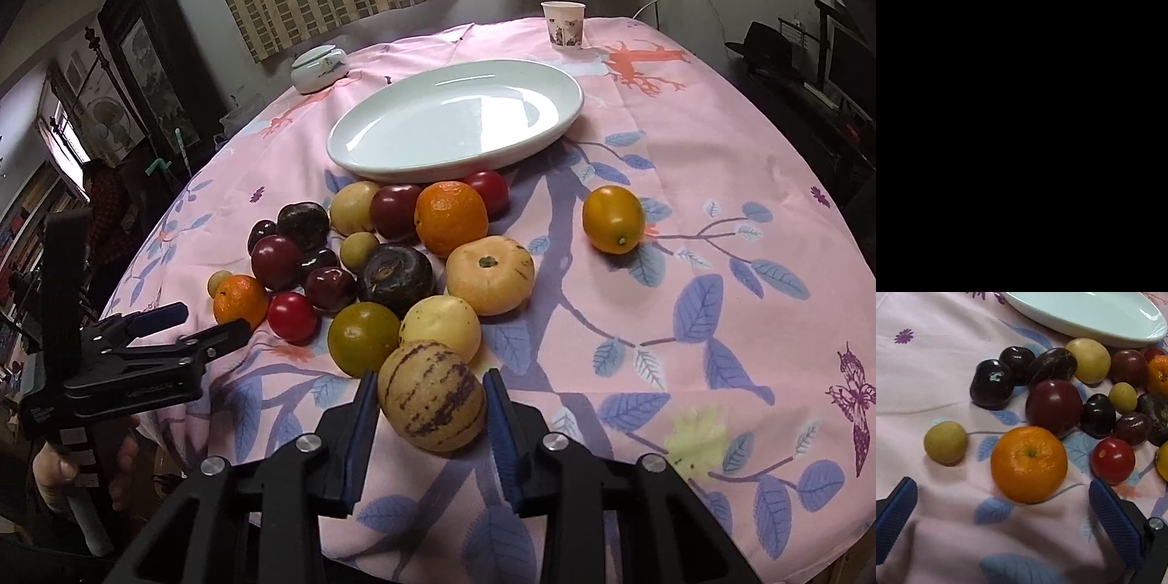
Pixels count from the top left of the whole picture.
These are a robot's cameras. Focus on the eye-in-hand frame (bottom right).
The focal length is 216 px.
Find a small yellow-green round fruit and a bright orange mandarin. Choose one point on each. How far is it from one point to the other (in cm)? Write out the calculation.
Small yellow-green round fruit: at (946, 442), depth ≈ 12.7 cm
Bright orange mandarin: at (1029, 463), depth ≈ 10.8 cm
Gap across the image ≈ 4.9 cm
Depth gap = 12.7 - 10.8 = 1.9 cm
Distance = √(gap across the image² + depth gap²) = √(4.9² + 1.9²) = 5.3 cm
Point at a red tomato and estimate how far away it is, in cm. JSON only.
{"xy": [1113, 461], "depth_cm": 11.7}
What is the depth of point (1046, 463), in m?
0.110
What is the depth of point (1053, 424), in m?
0.130
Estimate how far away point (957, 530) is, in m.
0.106
